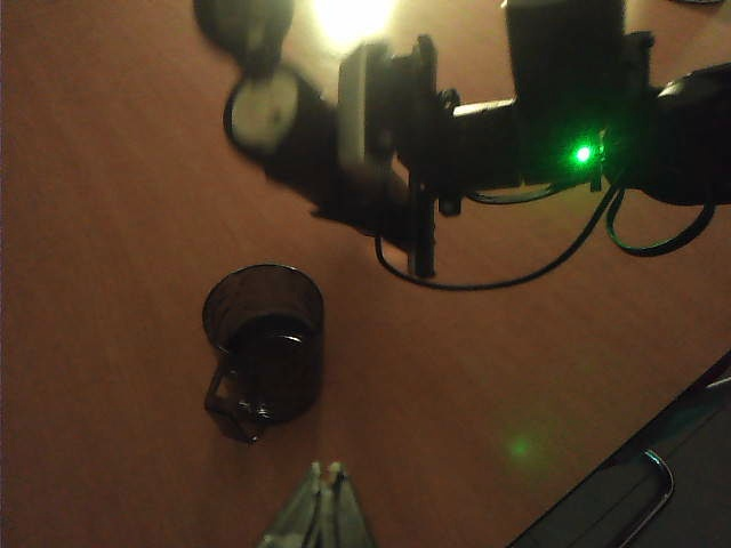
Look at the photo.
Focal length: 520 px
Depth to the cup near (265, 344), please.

0.405 metres

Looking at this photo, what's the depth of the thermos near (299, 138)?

0.295 metres

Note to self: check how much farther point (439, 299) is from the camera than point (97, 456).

0.102 metres

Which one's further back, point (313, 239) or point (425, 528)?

Point (313, 239)

